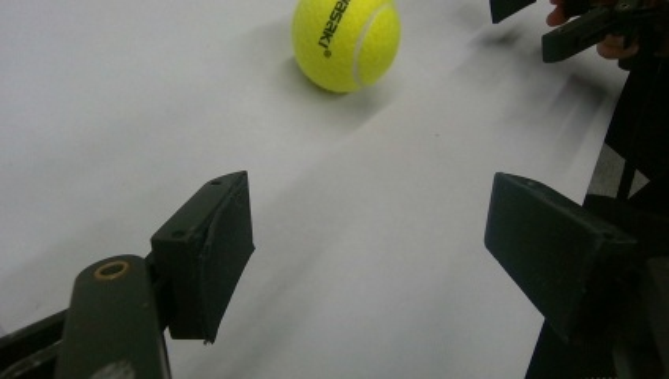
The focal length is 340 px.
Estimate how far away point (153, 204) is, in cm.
16.2
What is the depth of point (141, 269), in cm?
6.4
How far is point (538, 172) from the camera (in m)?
0.252
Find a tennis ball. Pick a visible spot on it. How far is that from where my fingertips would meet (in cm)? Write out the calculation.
Where the fingertips would meet: pixel (365, 195), depth ≈ 11.2 cm
Tennis ball: pixel (344, 29), depth ≈ 17.9 cm
Ahead = object depth − fingertip depth = 17.9 − 11.2 = 6.7 cm
Right of the fingertips ≈ -0.5 cm
Down from the fingertips ≈ -8.6 cm
Total distance = √(ahead² + right² + down²) = √(6.7² + (-0.5)² + (-8.6)²) = 10.9 cm
